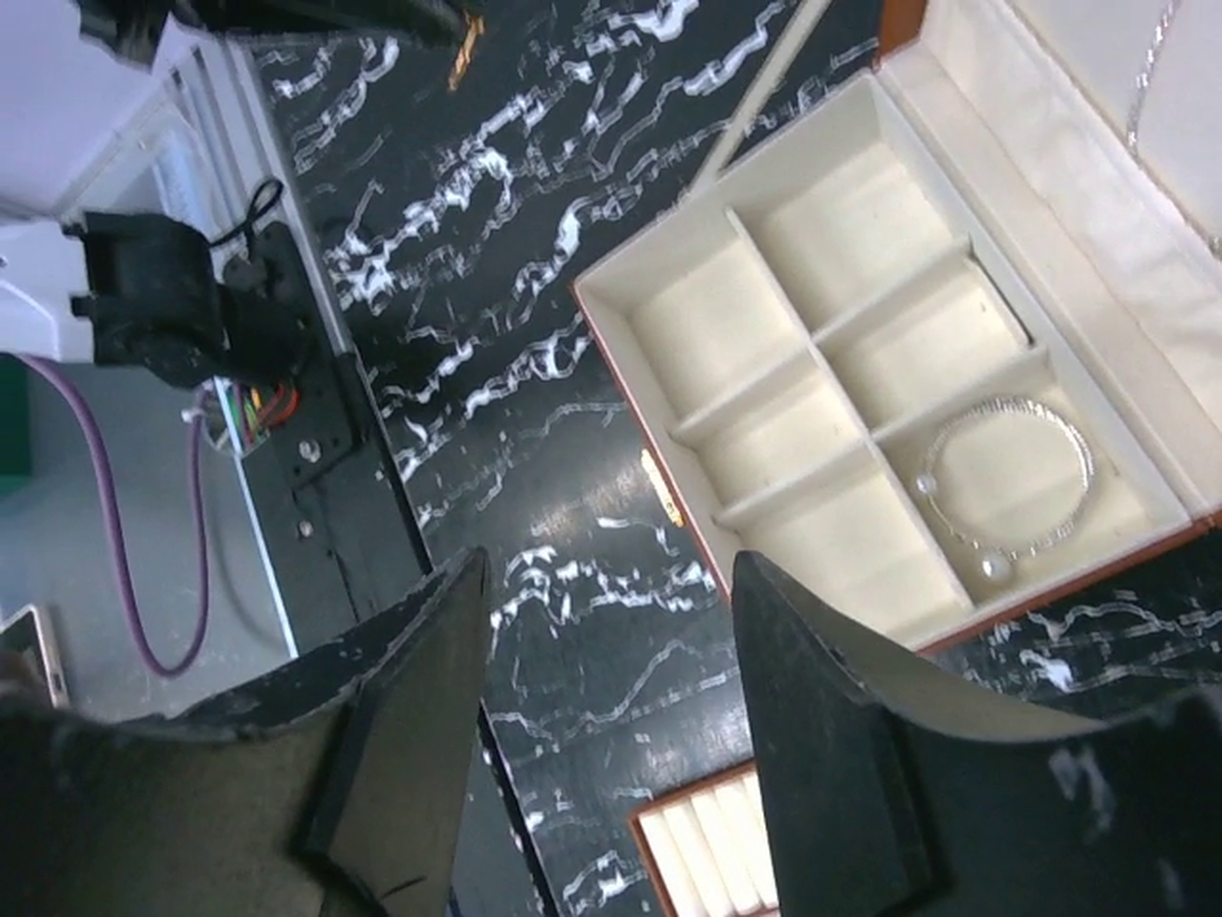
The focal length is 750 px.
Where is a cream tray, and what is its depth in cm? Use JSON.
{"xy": [795, 329], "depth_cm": 38.1}
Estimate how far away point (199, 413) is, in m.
0.58
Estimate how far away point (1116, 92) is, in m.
0.23
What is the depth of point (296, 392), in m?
0.52
